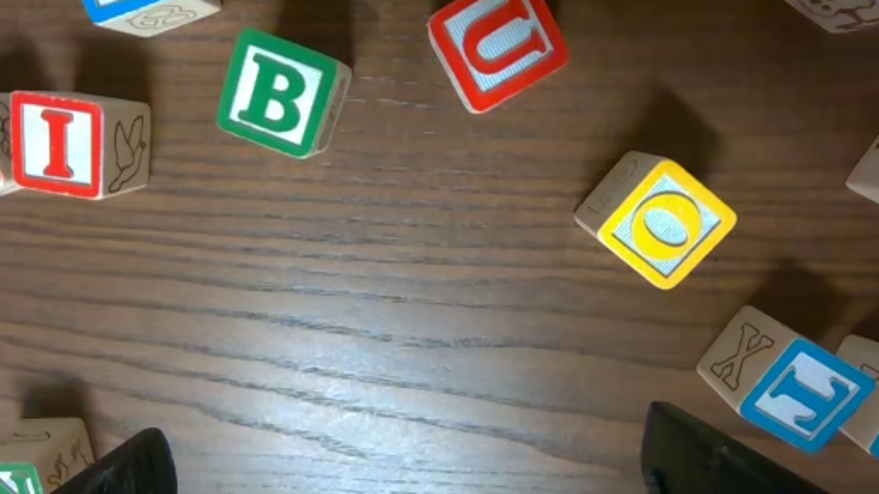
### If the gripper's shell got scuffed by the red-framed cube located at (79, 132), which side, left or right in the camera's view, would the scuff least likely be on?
Right

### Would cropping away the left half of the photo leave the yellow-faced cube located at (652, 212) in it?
Yes

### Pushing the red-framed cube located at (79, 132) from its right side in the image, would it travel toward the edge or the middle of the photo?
The edge

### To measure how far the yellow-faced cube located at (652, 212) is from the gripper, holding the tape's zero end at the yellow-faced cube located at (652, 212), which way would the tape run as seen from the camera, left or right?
Left

